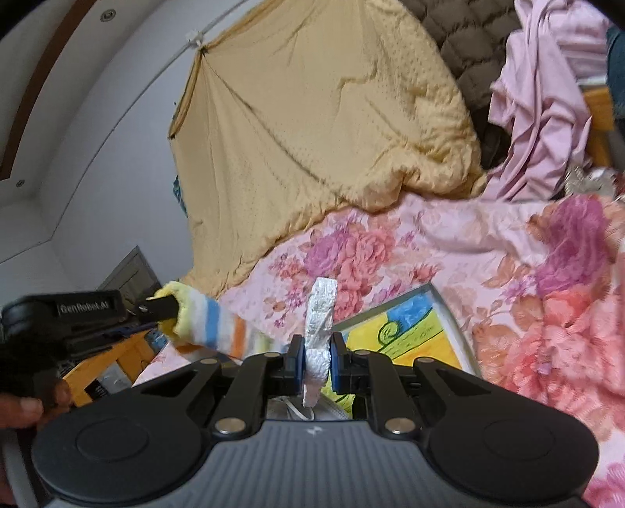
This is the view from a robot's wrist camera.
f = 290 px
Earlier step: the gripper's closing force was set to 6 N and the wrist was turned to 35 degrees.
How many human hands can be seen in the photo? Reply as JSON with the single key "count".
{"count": 1}
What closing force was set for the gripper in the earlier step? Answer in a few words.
6 N
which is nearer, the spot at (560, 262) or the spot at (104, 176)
The spot at (560, 262).
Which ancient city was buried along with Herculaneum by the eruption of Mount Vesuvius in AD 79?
Pompeii was buried by the eruption of Mount Vesuvius in AD 79.
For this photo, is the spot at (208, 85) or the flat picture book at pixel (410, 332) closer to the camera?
The flat picture book at pixel (410, 332).
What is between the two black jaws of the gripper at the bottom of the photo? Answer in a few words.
A white, crumpled strip
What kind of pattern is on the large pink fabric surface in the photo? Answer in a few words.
A floral pattern
